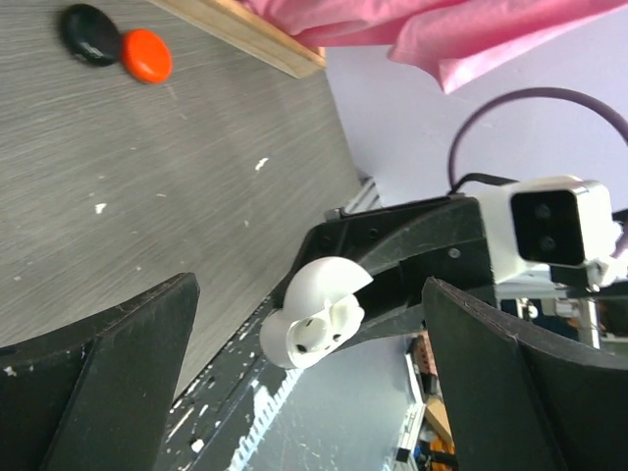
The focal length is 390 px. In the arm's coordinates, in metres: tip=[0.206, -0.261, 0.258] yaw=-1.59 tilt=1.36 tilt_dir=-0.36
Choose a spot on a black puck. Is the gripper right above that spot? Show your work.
Black puck: at (90, 34)
Spot straight below the gripper: (308, 280)
Error right in the picture ≈ -0.011 m
Error up in the picture ≈ 0.223 m
Picture right, in the arm's axes = (cos(yaw), sin(yaw)) = (cos(-1.59), sin(-1.59)) = (-0.019, -1.000)
Picture up, in the arm's axes = (-sin(yaw), cos(yaw)) = (1.000, -0.019)
Move = error right * picture right + error up * picture up = -0.011 * (-0.019, -1.000) + 0.223 * (1.000, -0.019) = (0.223, 0.007) m
Target = tip + move = (0.206, -0.261) + (0.223, 0.007) = (0.429, -0.254) m
Distance to move = sqrt(0.223^2 + 0.007^2) = 0.223 m
Lined up (within 0.02 m)? 0.223 >= 0.02, so no
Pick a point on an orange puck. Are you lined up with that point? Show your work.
Orange puck: at (147, 59)
Spot straight below the gripper: (308, 280)
Error right in the picture ≈ 0.039 m (as if seen from straight overhead; perspective puts the point's pixel left of the landing spot)
Error up in the picture ≈ 0.236 m
Picture right, in the arm's axes = (cos(yaw), sin(yaw)) = (cos(-1.59), sin(-1.59)) = (-0.019, -1.000)
Picture up, in the arm's axes = (-sin(yaw), cos(yaw)) = (1.000, -0.019)
Move = error right * picture right + error up * picture up = 0.039 * (-0.019, -1.000) + 0.236 * (1.000, -0.019) = (0.235, -0.043) m
Target = tip + move = (0.206, -0.261) + (0.235, -0.043) = (0.441, -0.304) m
Distance to move = sqrt(0.235^2 + (-0.043)^2) = 0.239 m
Lined up (within 0.02 m)? 0.239 >= 0.02, so no
